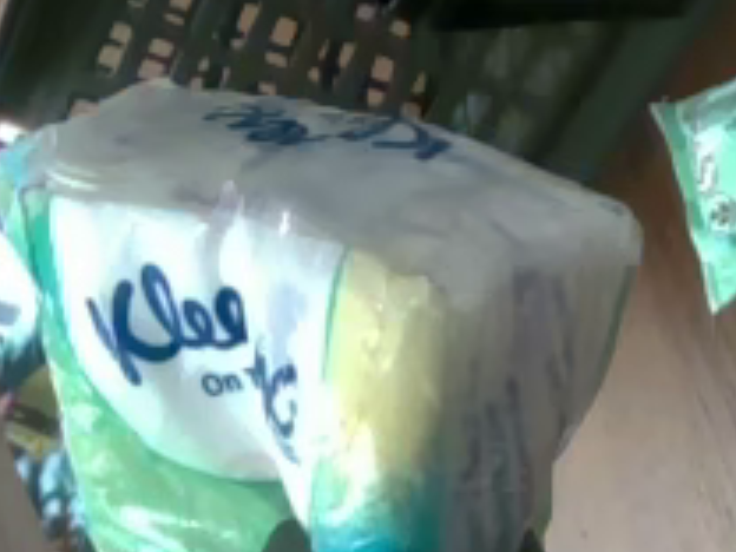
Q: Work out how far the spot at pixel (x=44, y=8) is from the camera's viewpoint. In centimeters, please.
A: Its depth is about 47.0 centimeters.
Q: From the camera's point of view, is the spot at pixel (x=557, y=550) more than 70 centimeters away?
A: No.
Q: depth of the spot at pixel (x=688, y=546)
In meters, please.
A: Around 0.380 meters.
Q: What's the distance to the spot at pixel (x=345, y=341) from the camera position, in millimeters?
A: The camera is 80 millimeters from the spot at pixel (x=345, y=341).
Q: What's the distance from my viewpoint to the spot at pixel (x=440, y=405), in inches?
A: Around 3.0 inches.
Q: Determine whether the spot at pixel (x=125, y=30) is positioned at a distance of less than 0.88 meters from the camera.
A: Yes.
